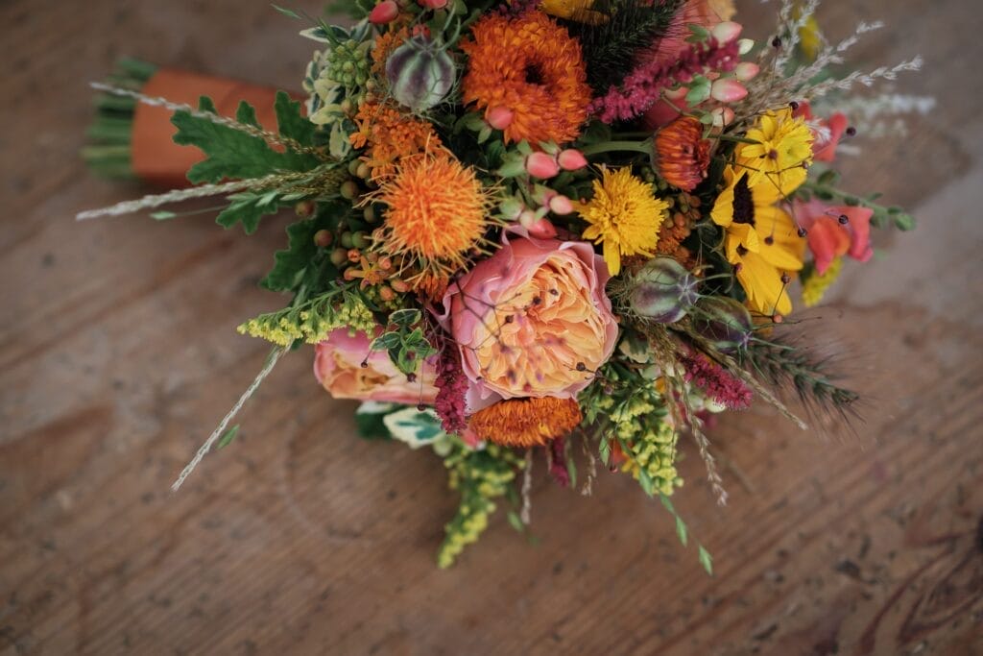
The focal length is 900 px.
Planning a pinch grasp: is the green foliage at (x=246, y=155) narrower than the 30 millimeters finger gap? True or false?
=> False
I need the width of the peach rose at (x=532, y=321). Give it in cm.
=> 8.0
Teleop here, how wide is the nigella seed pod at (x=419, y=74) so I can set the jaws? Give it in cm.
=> 3.1
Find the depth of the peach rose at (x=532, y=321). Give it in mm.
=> 406
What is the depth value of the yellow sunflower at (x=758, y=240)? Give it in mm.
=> 417
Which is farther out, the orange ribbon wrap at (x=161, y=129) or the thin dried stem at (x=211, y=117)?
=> orange ribbon wrap
